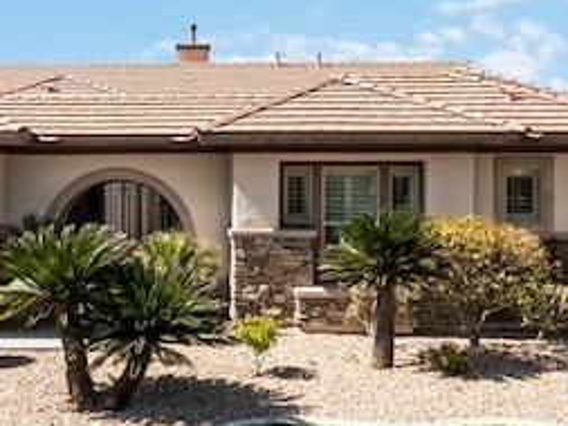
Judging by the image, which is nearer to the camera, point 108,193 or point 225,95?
point 225,95

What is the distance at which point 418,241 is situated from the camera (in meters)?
12.4

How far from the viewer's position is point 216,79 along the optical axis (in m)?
20.8

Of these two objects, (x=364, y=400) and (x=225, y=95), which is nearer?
(x=364, y=400)

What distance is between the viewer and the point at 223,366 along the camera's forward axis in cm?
1239

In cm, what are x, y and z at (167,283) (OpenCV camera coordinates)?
(-160, 96, 1016)

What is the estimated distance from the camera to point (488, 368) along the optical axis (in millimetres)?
13239

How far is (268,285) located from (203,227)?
1925 millimetres

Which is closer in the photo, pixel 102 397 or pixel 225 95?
pixel 102 397

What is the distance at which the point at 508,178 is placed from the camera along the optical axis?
16298 mm

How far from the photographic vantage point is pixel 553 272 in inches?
608

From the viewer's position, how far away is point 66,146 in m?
15.0

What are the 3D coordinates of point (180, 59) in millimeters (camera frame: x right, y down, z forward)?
(-3473, -5197, 24840)

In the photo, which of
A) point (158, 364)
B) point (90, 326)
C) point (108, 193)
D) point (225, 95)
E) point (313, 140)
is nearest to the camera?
point (90, 326)

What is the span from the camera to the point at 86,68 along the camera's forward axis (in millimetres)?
21168

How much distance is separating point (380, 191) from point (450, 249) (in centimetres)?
284

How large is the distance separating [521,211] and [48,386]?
10.2 metres

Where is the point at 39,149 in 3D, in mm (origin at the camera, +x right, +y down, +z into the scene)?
(-5101, -1318, 14996)

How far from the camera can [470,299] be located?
43.3 ft

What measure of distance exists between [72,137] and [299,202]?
15.7 ft

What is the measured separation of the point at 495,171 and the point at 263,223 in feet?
15.8

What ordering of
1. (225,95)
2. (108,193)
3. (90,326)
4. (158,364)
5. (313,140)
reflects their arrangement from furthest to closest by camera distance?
(108,193) > (225,95) > (313,140) > (158,364) > (90,326)

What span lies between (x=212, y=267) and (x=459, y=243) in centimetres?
463
